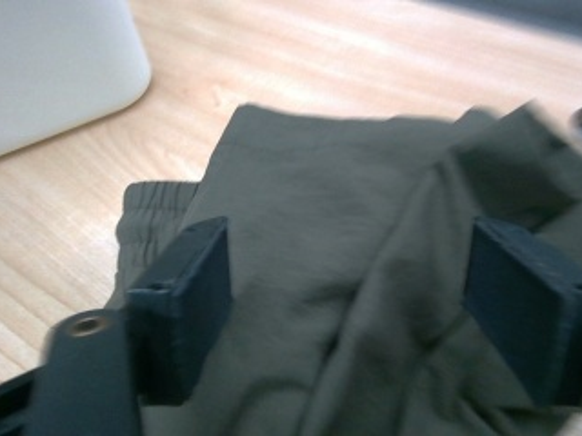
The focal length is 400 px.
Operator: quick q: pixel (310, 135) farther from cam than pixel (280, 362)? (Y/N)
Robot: Y
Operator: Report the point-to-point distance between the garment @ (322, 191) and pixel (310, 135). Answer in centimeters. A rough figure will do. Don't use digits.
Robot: five centimetres
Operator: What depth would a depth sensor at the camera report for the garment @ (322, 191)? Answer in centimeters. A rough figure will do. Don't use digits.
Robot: twenty-two centimetres
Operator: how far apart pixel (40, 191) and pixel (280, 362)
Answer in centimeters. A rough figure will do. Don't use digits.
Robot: eighteen centimetres
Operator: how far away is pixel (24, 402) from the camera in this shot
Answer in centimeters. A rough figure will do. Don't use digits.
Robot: seven centimetres
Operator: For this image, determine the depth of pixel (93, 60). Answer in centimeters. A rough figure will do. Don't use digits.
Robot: twenty-four centimetres
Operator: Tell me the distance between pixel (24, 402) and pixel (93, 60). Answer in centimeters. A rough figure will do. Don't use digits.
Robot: twenty-two centimetres
